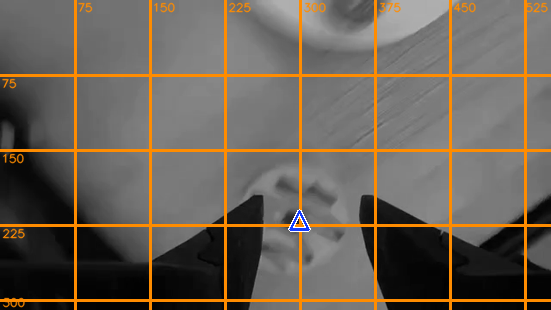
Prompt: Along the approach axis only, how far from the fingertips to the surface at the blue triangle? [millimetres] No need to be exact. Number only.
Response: 73

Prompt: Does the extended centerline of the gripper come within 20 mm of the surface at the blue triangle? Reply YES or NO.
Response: NO

